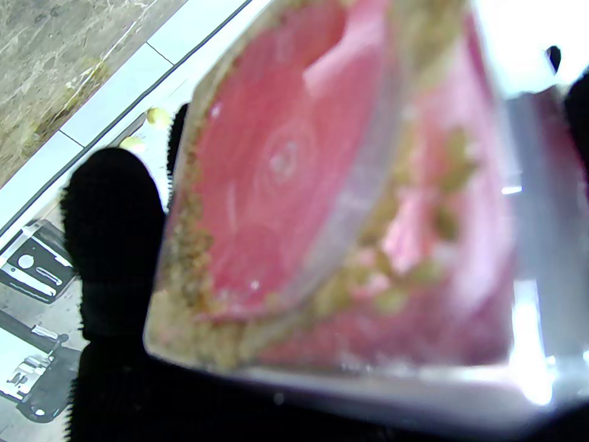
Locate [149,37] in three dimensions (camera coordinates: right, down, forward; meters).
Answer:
(-0.226, -0.287, 0.532)

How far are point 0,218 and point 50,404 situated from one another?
0.306 m

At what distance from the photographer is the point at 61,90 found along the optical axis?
0.417 m

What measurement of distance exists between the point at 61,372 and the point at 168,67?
1.885 feet

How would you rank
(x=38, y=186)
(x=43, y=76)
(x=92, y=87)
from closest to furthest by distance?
(x=43, y=76) < (x=92, y=87) < (x=38, y=186)

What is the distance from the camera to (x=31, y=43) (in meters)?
0.309

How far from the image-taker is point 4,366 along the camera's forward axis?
52.9 cm

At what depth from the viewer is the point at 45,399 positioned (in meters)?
0.545

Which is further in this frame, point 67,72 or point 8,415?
point 8,415

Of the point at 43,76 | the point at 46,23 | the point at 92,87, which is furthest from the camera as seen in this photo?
the point at 92,87

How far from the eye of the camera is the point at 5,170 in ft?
1.434

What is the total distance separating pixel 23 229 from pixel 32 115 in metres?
0.243

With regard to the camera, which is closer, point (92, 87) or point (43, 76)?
point (43, 76)

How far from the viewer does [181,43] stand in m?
0.689

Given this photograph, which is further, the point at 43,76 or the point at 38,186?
the point at 38,186

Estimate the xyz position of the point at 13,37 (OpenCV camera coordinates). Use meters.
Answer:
(-0.234, -0.153, 0.286)

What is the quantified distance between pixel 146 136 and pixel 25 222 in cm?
23.9

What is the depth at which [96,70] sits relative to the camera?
46.2 centimetres

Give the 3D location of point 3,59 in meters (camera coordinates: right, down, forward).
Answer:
(-0.248, -0.139, 0.294)

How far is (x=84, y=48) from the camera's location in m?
0.392

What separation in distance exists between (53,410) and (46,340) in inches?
4.42

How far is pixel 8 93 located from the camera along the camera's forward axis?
0.333m

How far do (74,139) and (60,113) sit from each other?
0.505ft
